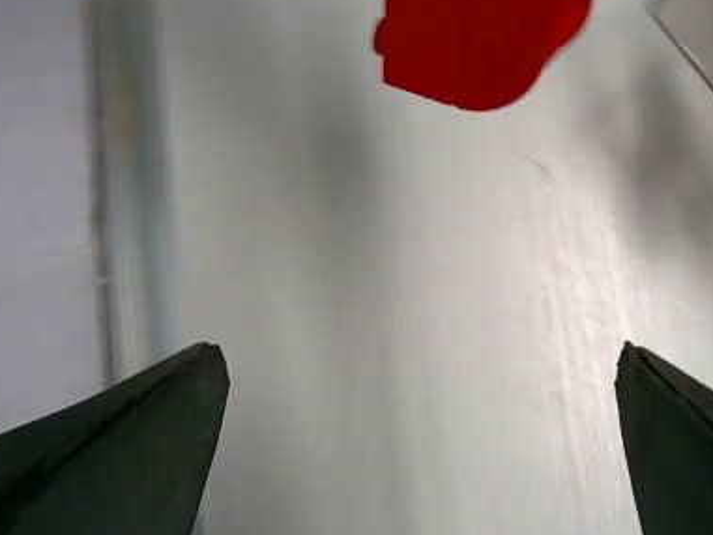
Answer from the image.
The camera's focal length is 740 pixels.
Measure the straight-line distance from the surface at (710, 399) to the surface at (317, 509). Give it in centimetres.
31.2

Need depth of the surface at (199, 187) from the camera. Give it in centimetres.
42.5

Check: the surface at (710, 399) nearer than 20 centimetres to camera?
Yep

